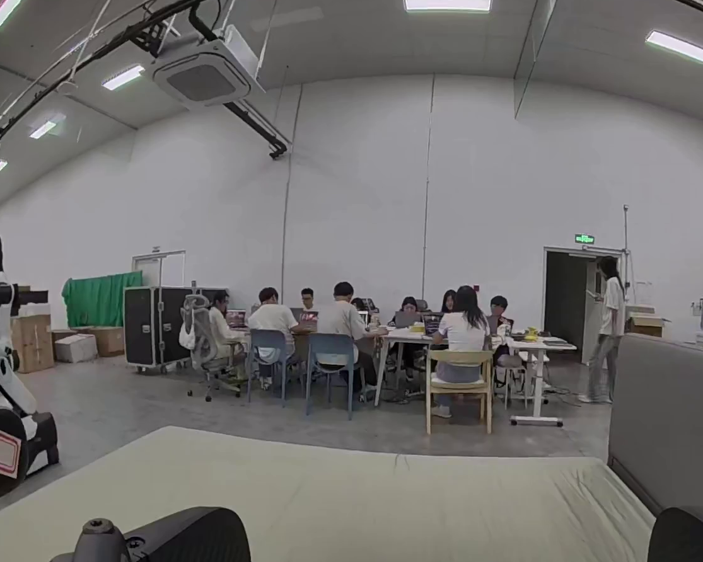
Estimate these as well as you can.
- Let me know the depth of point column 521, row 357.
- It's 341.3 cm away.
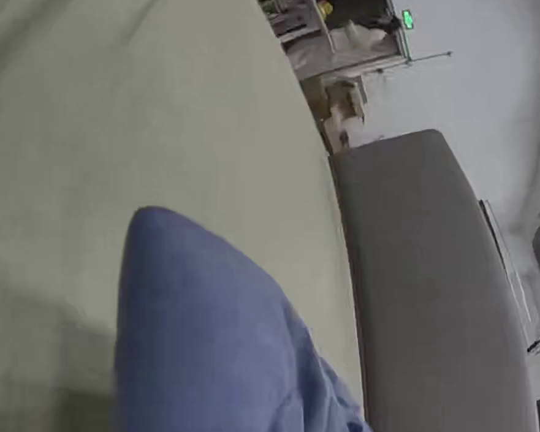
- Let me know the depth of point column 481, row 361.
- It's 79.5 cm away.
